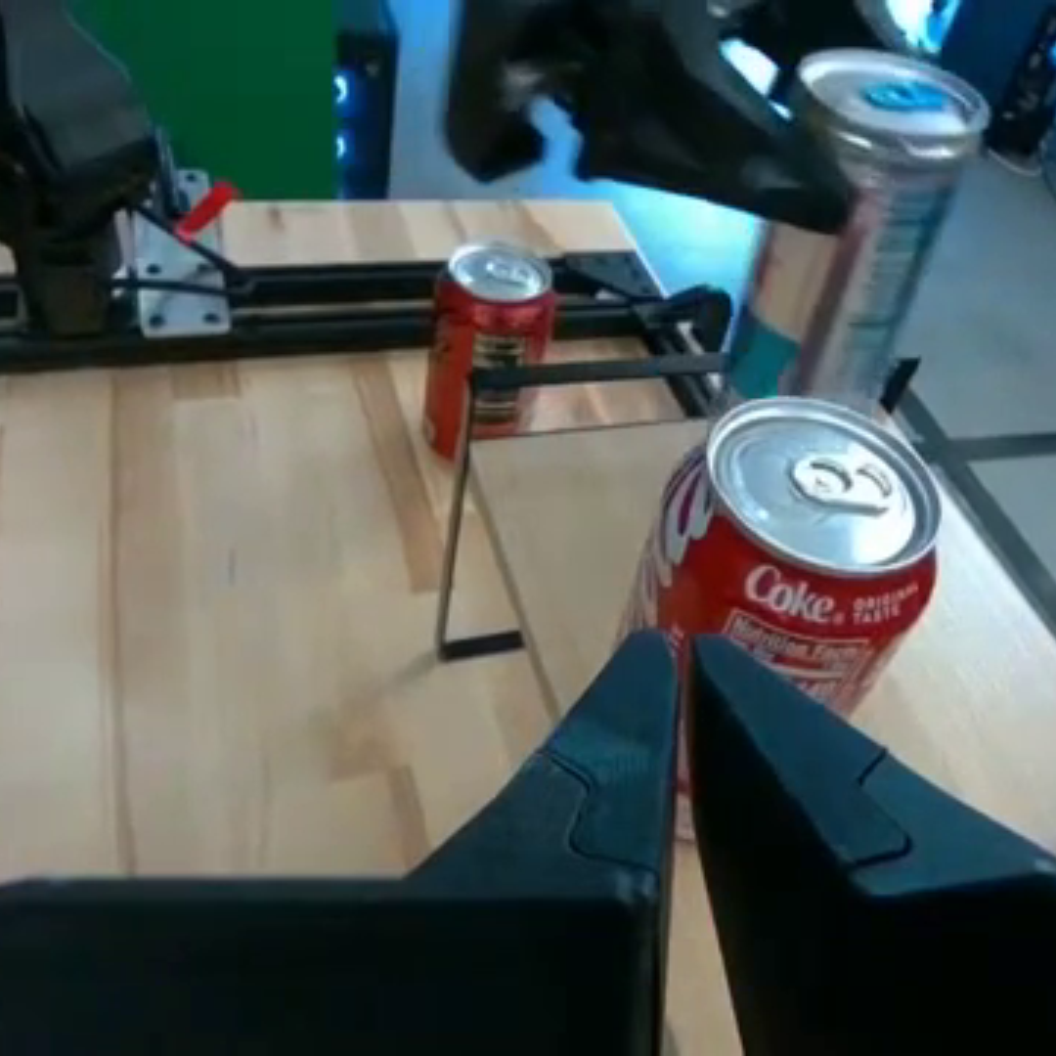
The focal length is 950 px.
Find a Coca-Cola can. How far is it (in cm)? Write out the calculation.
Pixel: (793, 547)
Endpoints: (665, 503), (932, 592)
Size in pixels = √((932 - 665)² + (592 - 503)²) = 281 px
True size ≈ 6.2 cm
Depth = focal length · true size / size in pixels = 950 · 6.2 / 281 = 21.0 cm
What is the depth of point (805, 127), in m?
0.254
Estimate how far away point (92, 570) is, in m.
0.477
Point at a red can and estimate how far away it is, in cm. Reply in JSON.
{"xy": [500, 280], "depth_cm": 50.2}
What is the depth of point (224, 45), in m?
1.375
